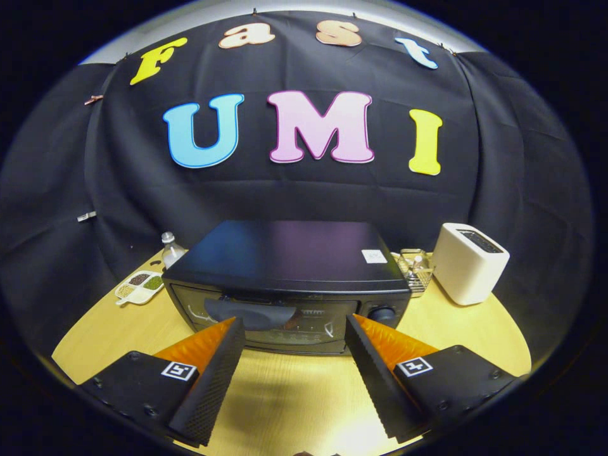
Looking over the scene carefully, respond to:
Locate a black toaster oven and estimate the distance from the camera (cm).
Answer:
(285, 256), 28.4 cm

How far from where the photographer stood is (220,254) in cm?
29.1

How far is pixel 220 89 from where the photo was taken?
558mm

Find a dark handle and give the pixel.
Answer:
[249,312]

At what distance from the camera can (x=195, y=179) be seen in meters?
0.687

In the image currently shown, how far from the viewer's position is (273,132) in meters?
0.652

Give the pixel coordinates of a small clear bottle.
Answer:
(170, 248)

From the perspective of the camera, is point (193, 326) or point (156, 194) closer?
point (193, 326)

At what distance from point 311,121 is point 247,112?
0.752 ft

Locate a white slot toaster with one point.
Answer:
[469,263]

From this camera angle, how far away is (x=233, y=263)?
26.8 centimetres

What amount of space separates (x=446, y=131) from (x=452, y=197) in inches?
13.34

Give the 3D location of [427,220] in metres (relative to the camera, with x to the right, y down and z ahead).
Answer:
(0.524, -0.040, 0.767)

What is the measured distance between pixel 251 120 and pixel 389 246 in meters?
0.767

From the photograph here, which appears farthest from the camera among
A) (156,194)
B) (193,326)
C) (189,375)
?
(156,194)

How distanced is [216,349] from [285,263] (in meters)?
0.183

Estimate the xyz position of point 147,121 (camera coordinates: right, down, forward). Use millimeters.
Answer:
(-634, -520, 558)

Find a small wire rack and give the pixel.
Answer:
[415,269]

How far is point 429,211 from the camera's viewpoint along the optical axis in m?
0.754

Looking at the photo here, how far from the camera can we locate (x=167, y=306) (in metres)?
0.388

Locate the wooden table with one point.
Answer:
(292, 392)

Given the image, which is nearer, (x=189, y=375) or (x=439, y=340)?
(x=189, y=375)

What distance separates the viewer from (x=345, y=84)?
576mm
